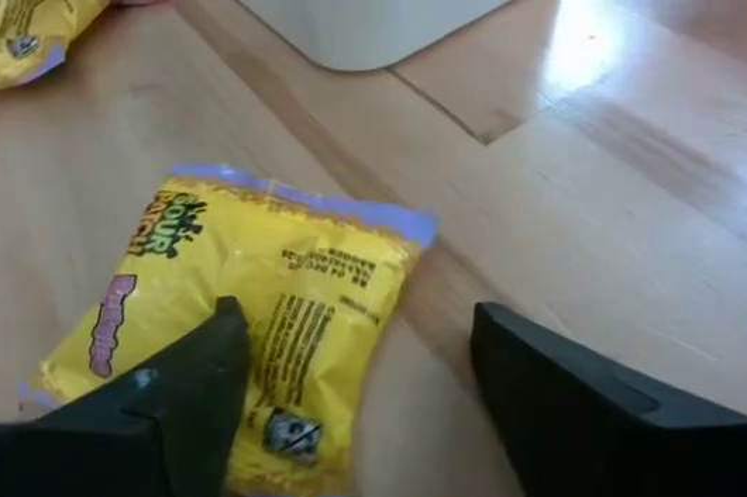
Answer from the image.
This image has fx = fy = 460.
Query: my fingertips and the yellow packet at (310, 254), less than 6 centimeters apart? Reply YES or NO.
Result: YES
